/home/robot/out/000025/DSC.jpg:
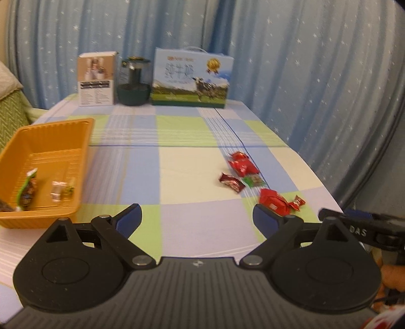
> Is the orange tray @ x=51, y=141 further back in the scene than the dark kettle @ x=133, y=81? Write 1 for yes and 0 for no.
0
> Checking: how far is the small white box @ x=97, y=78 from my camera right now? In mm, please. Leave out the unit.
529
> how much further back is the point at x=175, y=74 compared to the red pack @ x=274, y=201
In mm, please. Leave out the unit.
278
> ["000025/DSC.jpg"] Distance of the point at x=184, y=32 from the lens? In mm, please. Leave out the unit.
651
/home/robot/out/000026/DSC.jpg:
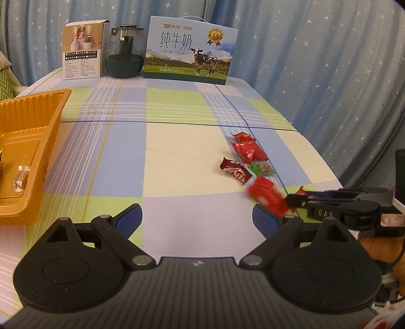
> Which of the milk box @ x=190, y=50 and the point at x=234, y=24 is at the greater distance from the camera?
point at x=234, y=24
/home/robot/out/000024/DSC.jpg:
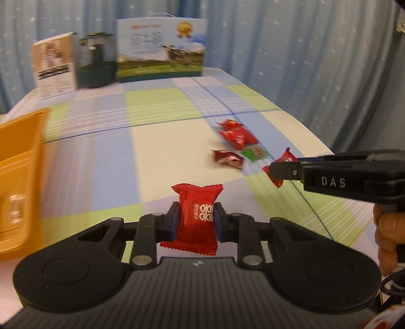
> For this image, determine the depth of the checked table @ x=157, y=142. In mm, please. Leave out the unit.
306
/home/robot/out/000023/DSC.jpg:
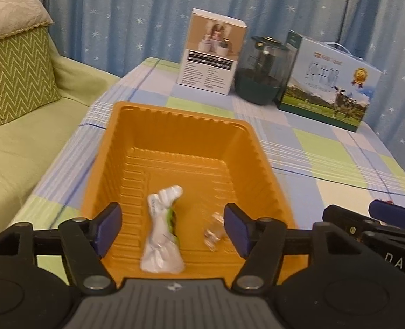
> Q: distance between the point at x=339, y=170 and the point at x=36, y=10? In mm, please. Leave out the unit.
1206
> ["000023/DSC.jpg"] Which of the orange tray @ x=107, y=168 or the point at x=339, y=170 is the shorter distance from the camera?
orange tray @ x=107, y=168
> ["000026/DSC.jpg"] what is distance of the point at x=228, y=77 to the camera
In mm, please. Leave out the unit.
700
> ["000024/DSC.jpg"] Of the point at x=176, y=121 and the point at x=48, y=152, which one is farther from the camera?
point at x=176, y=121
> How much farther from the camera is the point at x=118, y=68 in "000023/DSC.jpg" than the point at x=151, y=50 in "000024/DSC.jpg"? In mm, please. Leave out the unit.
648
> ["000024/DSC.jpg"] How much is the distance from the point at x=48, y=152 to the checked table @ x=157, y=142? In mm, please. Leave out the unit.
203
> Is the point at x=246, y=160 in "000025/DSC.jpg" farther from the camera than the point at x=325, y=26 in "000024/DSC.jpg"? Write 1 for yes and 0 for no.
0
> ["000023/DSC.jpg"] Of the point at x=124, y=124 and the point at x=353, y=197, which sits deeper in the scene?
point at x=353, y=197
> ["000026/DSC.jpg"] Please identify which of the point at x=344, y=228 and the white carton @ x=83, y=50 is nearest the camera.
point at x=344, y=228
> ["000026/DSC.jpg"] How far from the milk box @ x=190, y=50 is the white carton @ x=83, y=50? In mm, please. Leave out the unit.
326
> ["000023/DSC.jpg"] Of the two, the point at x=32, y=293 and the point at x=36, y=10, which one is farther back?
point at x=36, y=10
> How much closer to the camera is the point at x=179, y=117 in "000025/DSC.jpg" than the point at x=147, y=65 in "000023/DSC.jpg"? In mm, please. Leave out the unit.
105
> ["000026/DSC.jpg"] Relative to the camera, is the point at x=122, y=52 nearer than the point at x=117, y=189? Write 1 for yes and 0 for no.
0
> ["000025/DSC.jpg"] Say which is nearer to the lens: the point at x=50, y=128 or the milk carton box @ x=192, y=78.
point at x=50, y=128
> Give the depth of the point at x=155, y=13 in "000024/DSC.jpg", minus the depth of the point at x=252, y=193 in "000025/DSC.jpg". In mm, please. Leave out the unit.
173
